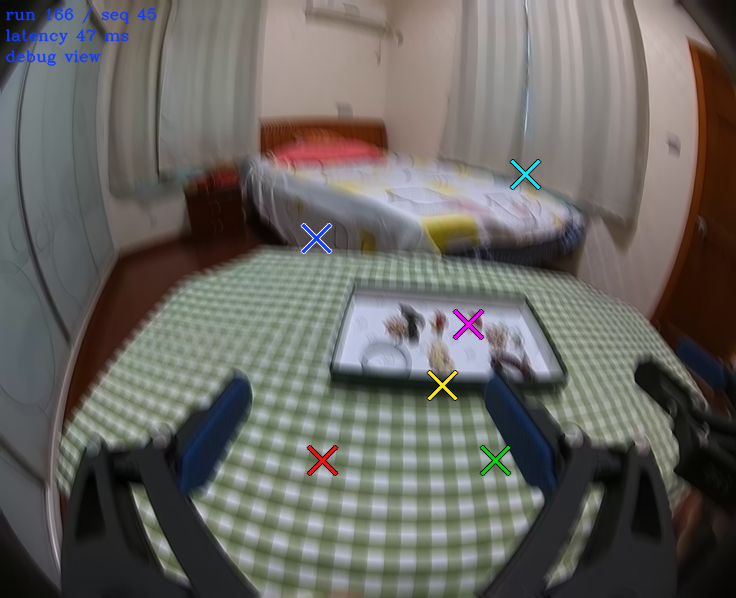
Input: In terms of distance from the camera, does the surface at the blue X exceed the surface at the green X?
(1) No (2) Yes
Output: 2
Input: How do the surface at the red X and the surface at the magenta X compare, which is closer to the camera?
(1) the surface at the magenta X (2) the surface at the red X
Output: 2
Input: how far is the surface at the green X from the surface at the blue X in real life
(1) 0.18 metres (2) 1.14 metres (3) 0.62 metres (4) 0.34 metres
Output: 2
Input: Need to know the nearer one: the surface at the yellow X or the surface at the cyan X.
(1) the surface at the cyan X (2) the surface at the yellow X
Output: 2
